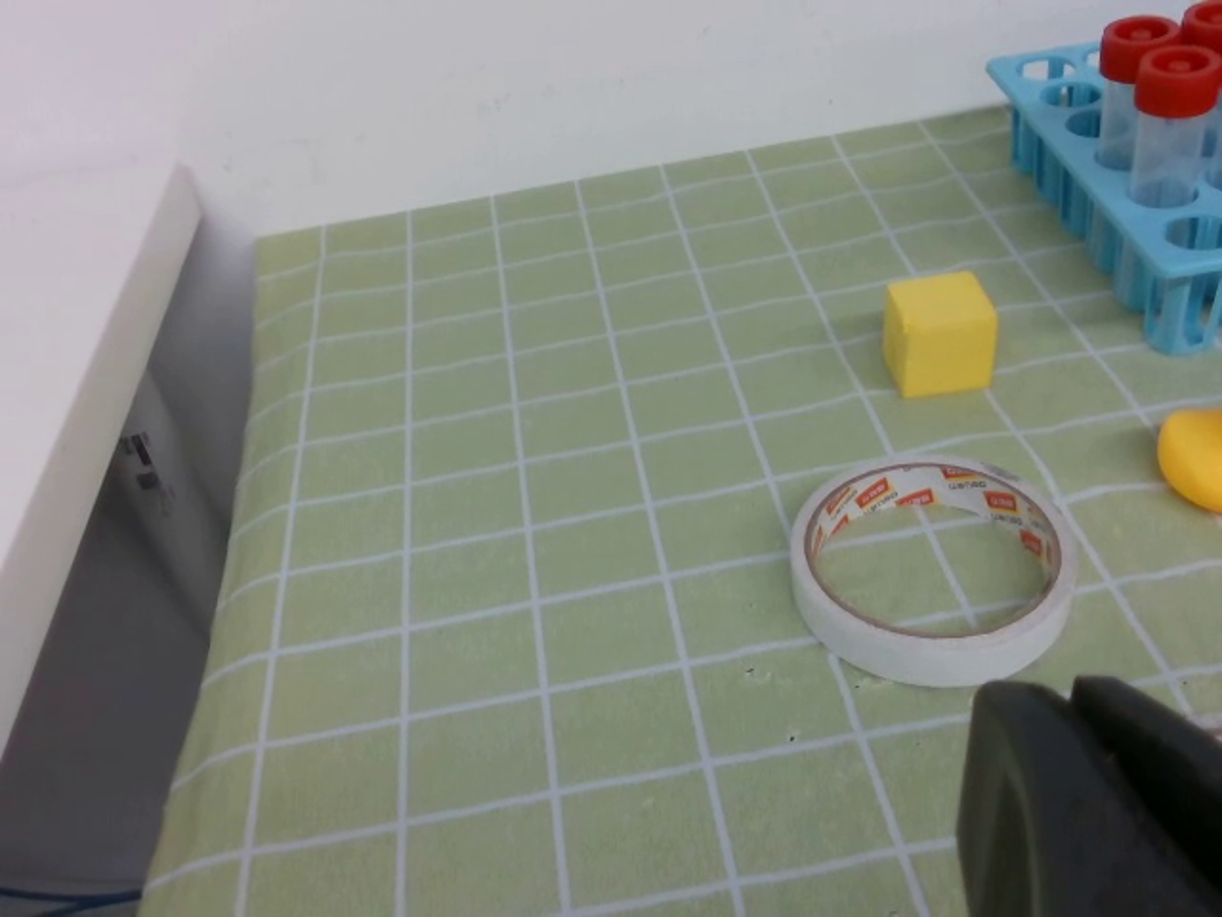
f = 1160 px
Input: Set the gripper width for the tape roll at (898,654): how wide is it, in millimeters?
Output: roughly 92 millimeters
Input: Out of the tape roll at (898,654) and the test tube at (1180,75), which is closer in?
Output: the tape roll
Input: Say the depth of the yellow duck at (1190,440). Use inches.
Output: roughly 16.7 inches
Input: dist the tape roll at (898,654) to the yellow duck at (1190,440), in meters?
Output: roughly 0.144 meters
